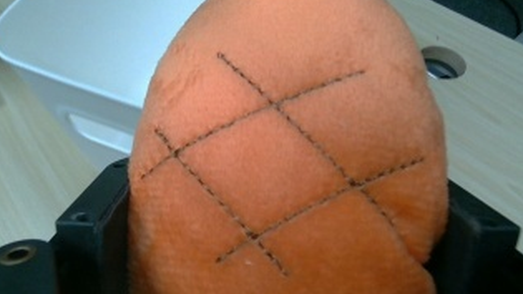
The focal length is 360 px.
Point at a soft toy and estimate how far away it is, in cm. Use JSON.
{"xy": [286, 168], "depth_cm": 6.0}
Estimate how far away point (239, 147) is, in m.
0.062
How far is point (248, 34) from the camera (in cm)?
6.6
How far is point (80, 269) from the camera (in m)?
0.069
